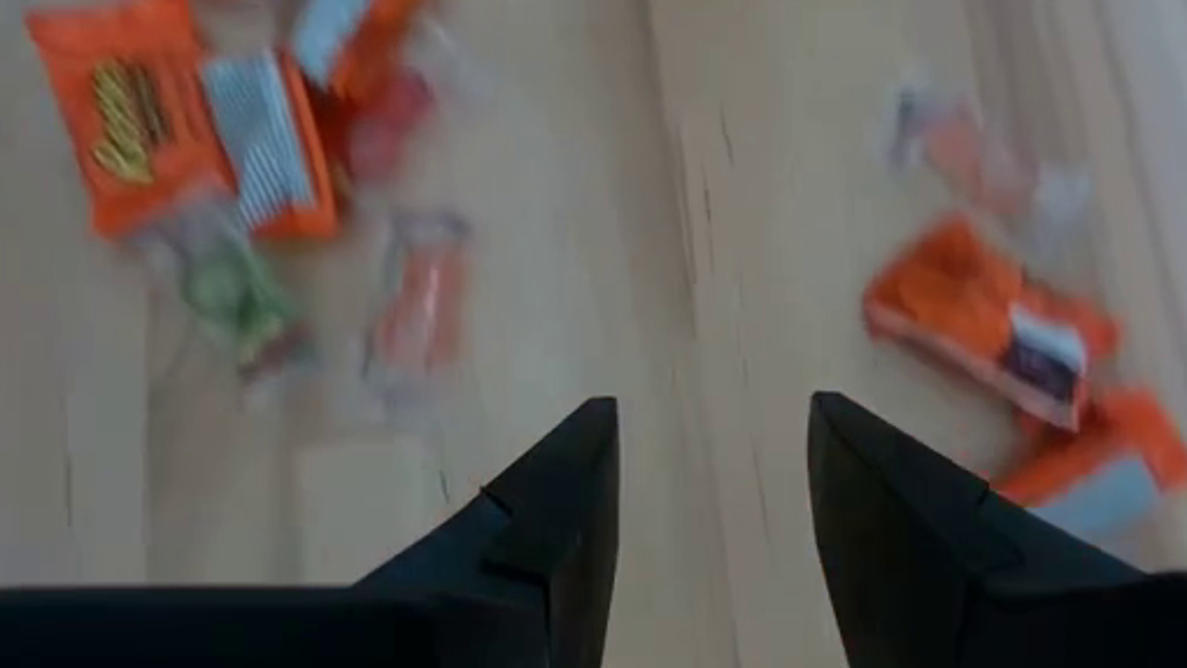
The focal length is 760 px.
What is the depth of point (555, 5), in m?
0.28
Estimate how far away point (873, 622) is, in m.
0.08
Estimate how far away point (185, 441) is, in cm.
24.7
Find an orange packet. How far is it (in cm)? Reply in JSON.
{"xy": [122, 50], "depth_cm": 26.1}
